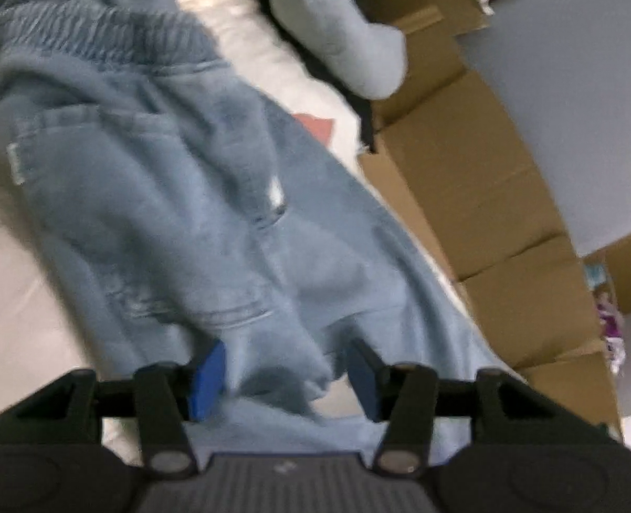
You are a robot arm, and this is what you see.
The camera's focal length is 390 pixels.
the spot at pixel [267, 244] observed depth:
13.3 inches
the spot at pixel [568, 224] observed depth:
21.9 inches
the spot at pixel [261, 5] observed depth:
15.3 inches
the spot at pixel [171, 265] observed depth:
8.6 inches
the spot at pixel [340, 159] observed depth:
16.2 inches
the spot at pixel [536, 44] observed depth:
17.8 inches
